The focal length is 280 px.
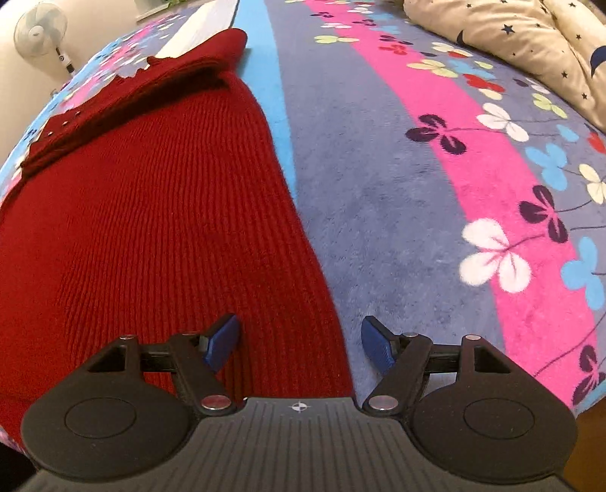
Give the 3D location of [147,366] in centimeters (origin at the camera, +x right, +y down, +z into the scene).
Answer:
(-5.3, 4.0, 8.3)

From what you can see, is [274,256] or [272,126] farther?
[272,126]

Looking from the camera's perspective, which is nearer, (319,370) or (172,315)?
(319,370)

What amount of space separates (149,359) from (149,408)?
38 mm

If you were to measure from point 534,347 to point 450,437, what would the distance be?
0.535ft

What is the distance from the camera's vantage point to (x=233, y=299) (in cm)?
15.6

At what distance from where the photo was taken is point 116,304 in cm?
16.9

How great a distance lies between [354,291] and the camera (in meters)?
0.170

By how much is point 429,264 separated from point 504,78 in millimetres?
407

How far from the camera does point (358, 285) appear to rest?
17.1cm

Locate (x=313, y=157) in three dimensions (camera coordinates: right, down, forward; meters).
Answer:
(0.011, -0.080, 0.229)

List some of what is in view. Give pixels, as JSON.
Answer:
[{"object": "standing fan", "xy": [41, 34]}, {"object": "beige star-print duvet", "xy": [530, 45]}]

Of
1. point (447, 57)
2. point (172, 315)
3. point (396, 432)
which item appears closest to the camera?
point (396, 432)

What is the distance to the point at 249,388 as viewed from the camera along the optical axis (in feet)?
0.407

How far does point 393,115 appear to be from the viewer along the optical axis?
252mm

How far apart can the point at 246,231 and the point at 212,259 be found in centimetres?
2.9

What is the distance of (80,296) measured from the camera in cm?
17.5

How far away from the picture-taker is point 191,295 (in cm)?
16.6
